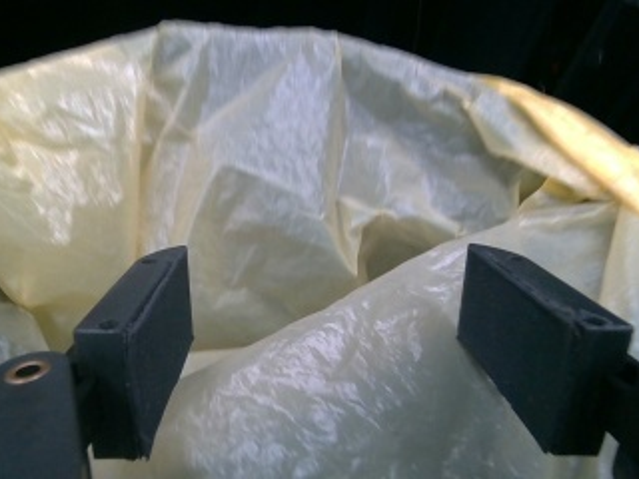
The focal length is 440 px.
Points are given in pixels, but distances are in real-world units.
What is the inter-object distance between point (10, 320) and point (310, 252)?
4.43 inches

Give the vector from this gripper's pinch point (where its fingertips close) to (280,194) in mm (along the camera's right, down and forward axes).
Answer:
(-17, -26, 71)

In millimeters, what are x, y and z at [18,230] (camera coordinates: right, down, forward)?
(-101, -3, 138)

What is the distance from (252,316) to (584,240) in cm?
12.8

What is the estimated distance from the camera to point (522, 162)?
18.8 centimetres

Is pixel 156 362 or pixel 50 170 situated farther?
pixel 50 170

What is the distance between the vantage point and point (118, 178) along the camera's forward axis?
163mm

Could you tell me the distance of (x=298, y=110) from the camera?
199 millimetres

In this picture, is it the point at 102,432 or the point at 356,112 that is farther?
the point at 356,112

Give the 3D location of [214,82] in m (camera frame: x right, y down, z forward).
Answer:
(-0.049, -0.072, 0.197)

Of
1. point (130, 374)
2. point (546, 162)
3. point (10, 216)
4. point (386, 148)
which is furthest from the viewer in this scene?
point (386, 148)

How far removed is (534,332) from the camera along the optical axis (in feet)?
0.256

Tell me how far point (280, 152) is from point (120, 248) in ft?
0.254

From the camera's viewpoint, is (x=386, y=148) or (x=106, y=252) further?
(x=386, y=148)

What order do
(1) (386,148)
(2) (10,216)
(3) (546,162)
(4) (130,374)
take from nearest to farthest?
(4) (130,374)
(2) (10,216)
(3) (546,162)
(1) (386,148)

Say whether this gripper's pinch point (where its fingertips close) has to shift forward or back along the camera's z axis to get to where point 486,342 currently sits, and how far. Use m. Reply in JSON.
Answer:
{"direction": "back", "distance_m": 0.021}

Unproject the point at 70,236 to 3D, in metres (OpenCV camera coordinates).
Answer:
(-0.089, -0.001, 0.149)

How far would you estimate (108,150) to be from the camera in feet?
0.532

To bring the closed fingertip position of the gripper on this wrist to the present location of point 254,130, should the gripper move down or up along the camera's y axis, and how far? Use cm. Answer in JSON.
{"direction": "up", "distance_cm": 5.5}

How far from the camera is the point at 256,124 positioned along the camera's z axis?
0.630 ft

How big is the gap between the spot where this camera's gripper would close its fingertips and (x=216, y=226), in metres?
0.081

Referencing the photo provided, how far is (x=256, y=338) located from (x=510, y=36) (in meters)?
1.506

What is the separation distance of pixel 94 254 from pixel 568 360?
0.149m

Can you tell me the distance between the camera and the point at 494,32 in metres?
1.400

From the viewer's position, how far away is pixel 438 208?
19.5cm

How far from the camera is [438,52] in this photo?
1.508 metres

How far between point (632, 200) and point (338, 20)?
5.102 ft
